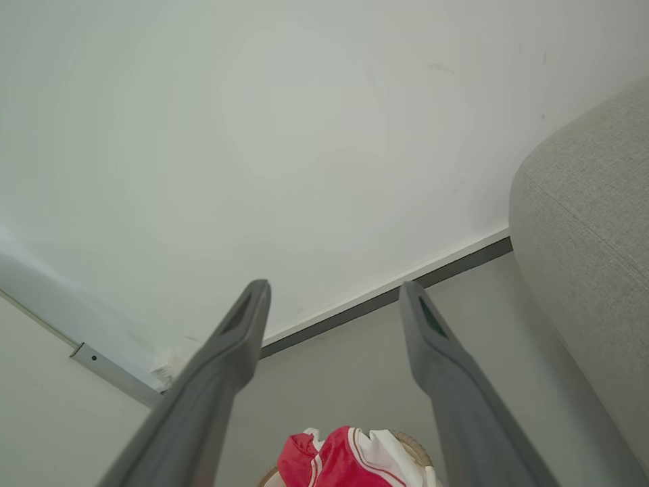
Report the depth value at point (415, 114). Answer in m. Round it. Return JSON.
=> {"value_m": 0.61}
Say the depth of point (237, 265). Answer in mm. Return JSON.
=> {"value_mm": 829}
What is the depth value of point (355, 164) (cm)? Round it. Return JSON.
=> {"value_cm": 67}
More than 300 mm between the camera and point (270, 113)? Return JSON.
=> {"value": true}
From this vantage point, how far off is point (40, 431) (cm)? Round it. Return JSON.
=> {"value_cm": 68}
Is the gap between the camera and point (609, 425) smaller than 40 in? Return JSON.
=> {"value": true}
